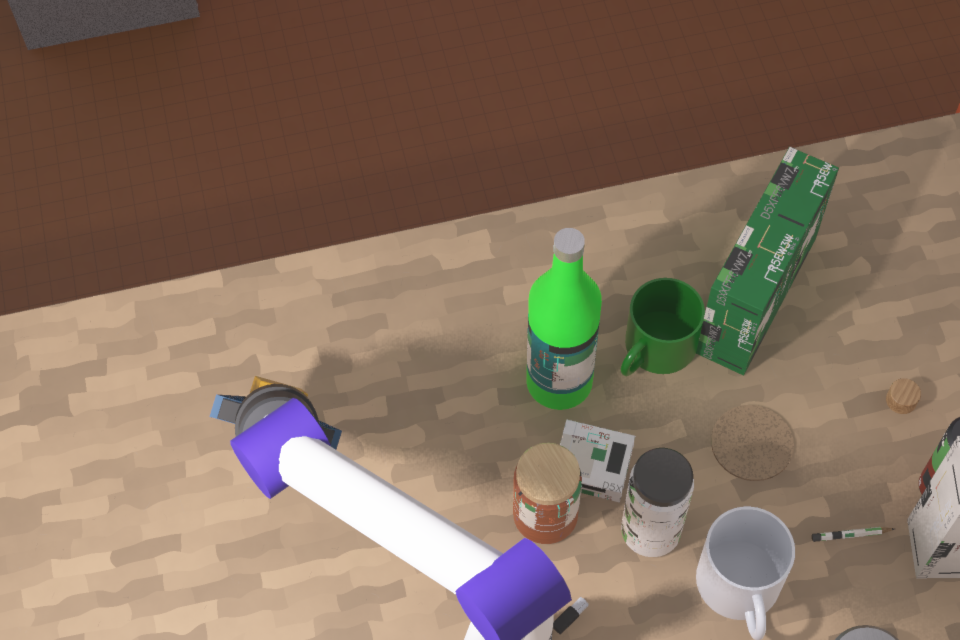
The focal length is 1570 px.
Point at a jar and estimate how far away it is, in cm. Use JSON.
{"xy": [657, 502], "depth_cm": 155.9}
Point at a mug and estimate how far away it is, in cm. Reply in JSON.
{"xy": [663, 327], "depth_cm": 182.2}
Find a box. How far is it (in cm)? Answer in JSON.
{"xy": [765, 260], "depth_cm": 169.1}
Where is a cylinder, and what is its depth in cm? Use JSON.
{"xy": [903, 396], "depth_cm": 175.5}
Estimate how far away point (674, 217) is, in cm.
190.0
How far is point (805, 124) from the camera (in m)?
3.08
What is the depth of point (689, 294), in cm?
177.5
